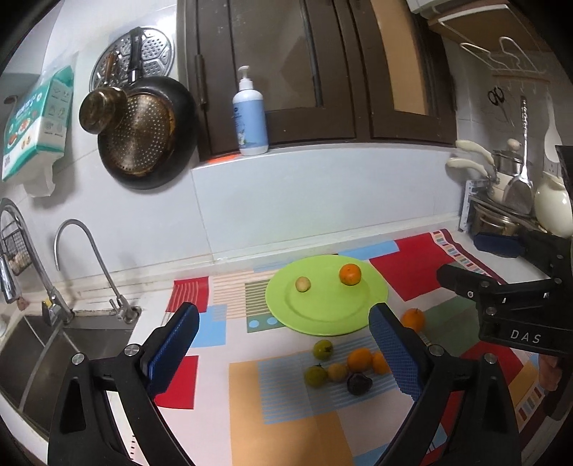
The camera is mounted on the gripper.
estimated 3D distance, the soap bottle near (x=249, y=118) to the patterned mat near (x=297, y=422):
47.6 centimetres.
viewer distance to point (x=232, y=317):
36.4 centimetres.
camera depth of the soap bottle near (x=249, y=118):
36.0 centimetres.
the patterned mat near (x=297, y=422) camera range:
19.1 centimetres.
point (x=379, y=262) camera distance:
45.6 centimetres.
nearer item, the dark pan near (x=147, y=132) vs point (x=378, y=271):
The dark pan near (x=147, y=132).
